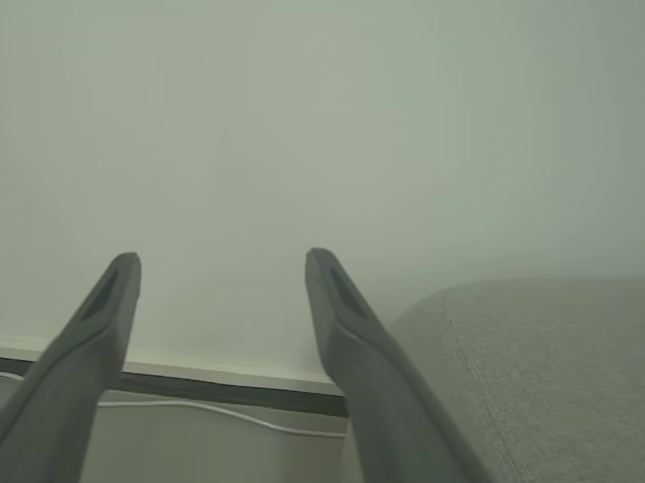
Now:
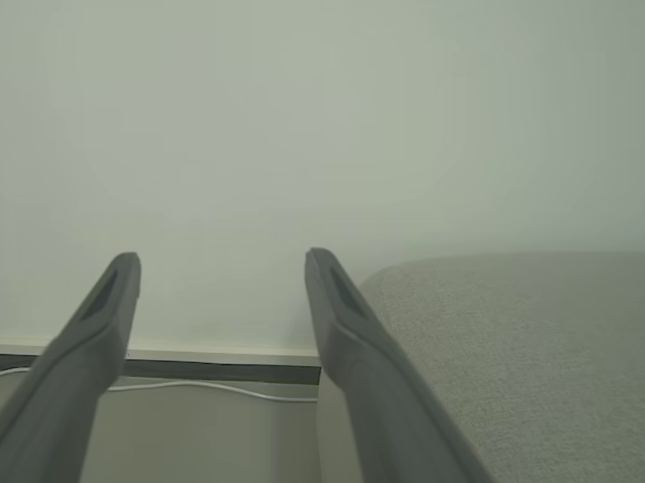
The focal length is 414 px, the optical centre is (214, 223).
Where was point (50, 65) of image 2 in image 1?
[37, 14]
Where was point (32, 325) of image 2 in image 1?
[10, 326]
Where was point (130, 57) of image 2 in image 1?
[136, 6]
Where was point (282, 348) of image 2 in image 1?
[293, 371]
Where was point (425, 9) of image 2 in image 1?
out of view
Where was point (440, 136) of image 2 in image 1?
[519, 128]
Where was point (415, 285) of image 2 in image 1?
[496, 320]
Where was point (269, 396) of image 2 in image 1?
[277, 426]
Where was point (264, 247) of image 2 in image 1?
[285, 253]
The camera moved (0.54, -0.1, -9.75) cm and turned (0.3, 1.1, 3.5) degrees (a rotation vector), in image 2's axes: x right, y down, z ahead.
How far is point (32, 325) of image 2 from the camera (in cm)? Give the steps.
In image 1: (10, 326)
Lens distortion: small
With the camera's turn undone = (10, 326) rotated by (-0.3, -1.1, -3.5) degrees = (7, 342)
Shift in x = 7 - 32 = -25 px
Pixels from centre = 7 - 214 = -207 px
Depth = (focal length * move right - pixels from centre * move ahead) / shift = (414 * 0.54 - (-207) * (-9.75)) / (-25) = (223.56 - 2018.25) / (-25) = -1794.69 / (-25) = 71.8 cm
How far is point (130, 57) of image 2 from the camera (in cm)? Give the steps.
In image 1: (136, 6)
Lens distortion: small
With the camera's turn undone = (136, 6) rotated by (-0.3, -1.1, -3.5) degrees = (115, 13)
Shift in y = 13 - 57 = -44 px
Pixels from centre = 13 - 223 = -210 px
Depth = (focal length * move down - pixels from centre * move ahead) / shift = (414 * (-0.1) - (-210) * (-9.75)) / (-44) = (-41.4 - 2047.5) / (-44) = -2088.9 / (-44) = 47.5 cm
